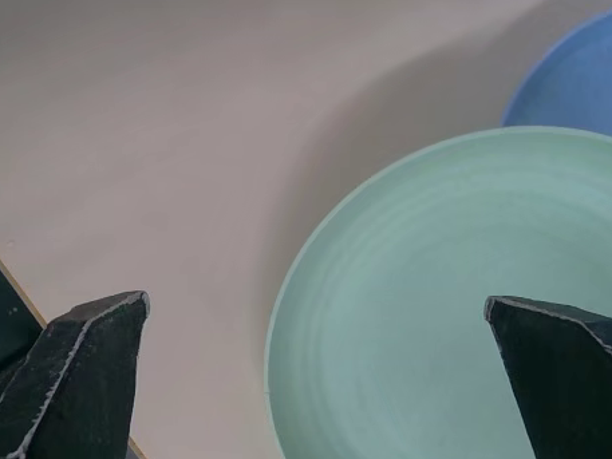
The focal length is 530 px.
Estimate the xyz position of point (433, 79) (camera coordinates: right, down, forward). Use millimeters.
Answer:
(61, -73, 264)

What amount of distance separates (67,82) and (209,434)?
0.17 metres

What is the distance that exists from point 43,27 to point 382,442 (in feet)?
0.78

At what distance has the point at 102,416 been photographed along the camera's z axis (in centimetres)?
7.4

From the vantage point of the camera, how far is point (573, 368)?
0.08m

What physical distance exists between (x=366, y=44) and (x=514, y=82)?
0.08 metres

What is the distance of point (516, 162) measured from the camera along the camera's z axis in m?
0.21

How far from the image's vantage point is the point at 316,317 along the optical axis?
0.24 m

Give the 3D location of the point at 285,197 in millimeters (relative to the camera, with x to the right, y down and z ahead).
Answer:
(-10, -14, 244)

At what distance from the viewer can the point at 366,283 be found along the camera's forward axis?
24.2 centimetres

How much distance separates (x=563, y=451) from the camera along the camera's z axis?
8.2 centimetres

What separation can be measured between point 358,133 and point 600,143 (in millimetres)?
100

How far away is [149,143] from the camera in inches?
9.12

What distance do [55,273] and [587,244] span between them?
23.0 centimetres

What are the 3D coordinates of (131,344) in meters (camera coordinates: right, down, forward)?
(-0.030, 0.020, 0.089)

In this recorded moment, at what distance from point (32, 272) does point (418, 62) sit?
0.662 feet

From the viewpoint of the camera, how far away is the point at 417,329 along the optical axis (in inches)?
9.83

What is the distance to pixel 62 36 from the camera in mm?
225
